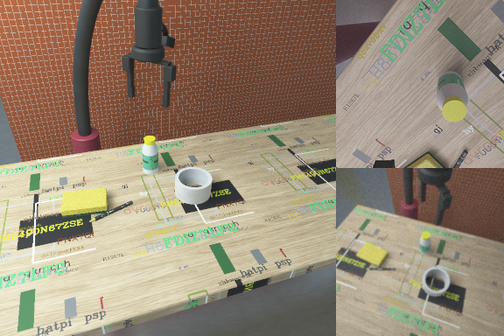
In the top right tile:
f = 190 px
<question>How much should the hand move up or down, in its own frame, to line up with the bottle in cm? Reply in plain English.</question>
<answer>In the wrist view, the vertical jog that puts the tool tip in line with the bottle is 0.6 centimetres up.</answer>
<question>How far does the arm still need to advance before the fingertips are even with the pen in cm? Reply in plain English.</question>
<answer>The gripper's remaining advance to be level with the pen is 19.4 centimetres.</answer>
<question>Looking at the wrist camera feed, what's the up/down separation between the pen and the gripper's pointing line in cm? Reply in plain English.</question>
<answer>Aligning the fingers with the pen, as seen in the wrist camera, takes a vertical move of 18.8 centimetres down.</answer>
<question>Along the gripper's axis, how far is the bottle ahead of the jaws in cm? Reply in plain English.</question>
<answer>In the pointing direction, the distance still to close between the jaws and the bottle is 11.1 centimetres.</answer>
